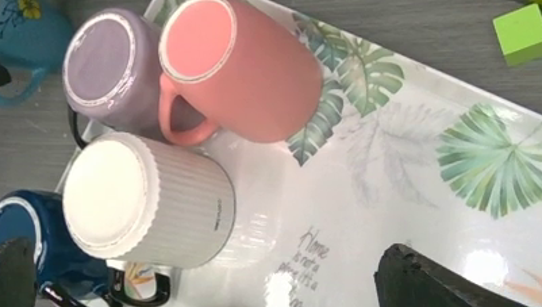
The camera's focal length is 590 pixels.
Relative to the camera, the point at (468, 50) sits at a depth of 394mm.
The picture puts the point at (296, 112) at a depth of 411mm.
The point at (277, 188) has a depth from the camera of 427mm.
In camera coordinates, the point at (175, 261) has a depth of 410mm.
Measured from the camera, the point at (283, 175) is 427mm away.
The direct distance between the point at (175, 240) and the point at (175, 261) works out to 32mm.
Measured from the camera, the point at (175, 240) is 385mm away.
